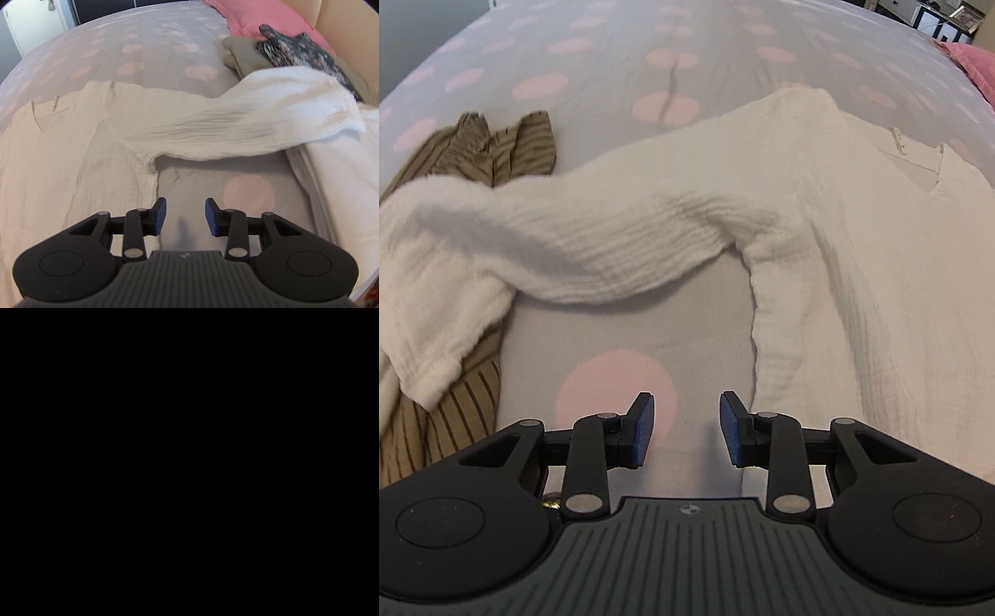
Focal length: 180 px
camera to the spot at (x=121, y=195) distance pls
[cm] A rough figure will do.
It's roughly 23 cm from the lens.

The folded olive garment located at (x=241, y=55) further away than the pink pillow located at (x=256, y=16)? (Y/N)
N

Does the spot at (x=76, y=166) lie farther from the camera than the spot at (x=310, y=95)? (Y/N)
Y

Estimate depth: the spot at (x=39, y=100). [cm] A rough figure will do.
Looks like 37 cm.

Give the depth of the spot at (x=68, y=102) relative to the camera. [cm] A rough figure will do.
Approximately 35 cm.

